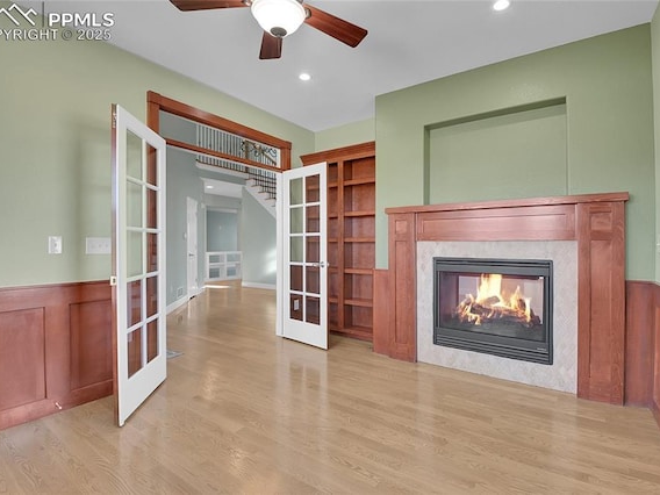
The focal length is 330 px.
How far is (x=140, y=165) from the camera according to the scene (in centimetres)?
260

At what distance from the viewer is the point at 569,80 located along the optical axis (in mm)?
2614

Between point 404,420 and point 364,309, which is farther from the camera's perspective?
point 364,309

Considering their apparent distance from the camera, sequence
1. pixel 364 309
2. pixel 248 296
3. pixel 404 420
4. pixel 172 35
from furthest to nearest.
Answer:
pixel 248 296
pixel 364 309
pixel 172 35
pixel 404 420

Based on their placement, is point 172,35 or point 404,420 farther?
point 172,35

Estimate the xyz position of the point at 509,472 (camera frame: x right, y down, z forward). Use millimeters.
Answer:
(942, 1176, 1680)

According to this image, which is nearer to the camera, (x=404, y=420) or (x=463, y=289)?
(x=404, y=420)

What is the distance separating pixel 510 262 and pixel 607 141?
1.16 meters

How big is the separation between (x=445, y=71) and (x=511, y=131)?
85 cm

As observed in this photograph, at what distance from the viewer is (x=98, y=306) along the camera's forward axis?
264 cm

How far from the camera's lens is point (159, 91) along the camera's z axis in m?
3.07

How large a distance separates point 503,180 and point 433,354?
5.95 feet

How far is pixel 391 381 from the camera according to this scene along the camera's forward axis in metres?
2.84

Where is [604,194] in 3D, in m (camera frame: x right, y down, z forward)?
(2.05, -0.39, 2.37)

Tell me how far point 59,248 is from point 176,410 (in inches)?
57.2

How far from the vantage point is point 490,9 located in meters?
2.24

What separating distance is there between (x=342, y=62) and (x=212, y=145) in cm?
532

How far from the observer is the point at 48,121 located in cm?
241

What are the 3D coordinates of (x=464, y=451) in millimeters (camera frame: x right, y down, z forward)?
(779, 1179, 1865)

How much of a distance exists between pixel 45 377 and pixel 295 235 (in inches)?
101

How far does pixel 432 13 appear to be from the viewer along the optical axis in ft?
7.49

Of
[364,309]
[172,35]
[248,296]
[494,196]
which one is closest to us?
[172,35]

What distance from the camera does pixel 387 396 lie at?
2.55 metres
